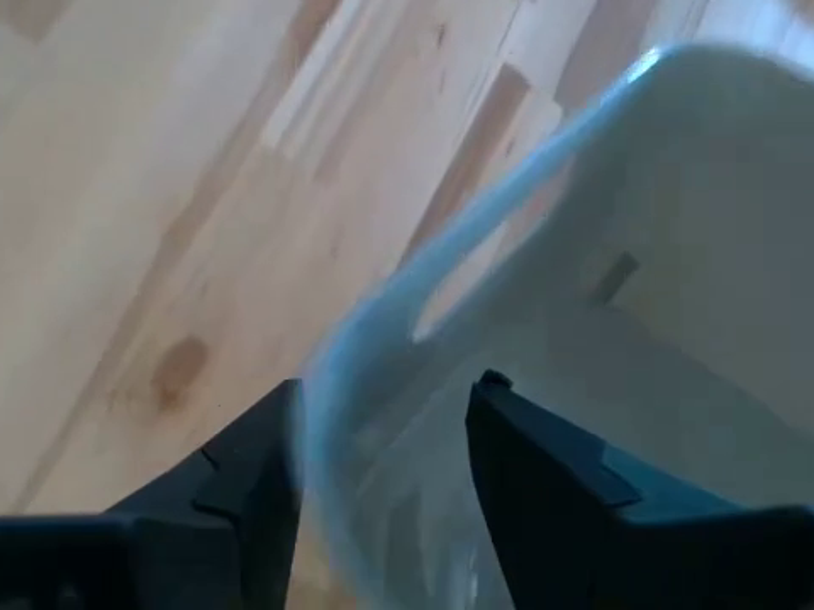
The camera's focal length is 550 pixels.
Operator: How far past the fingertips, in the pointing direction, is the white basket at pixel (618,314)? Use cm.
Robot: The white basket at pixel (618,314) is 16.6 centimeters ahead.
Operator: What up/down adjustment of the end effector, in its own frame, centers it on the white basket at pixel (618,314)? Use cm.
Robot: For the arm to point straight at the white basket at pixel (618,314), its up/down shift in gripper coordinates is 4.6 centimeters down.
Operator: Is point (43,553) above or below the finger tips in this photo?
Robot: Point (43,553) appears below the finger tips in the photo.
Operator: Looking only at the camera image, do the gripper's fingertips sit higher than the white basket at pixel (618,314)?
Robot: No.
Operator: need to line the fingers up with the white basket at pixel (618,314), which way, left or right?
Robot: The answer is right.
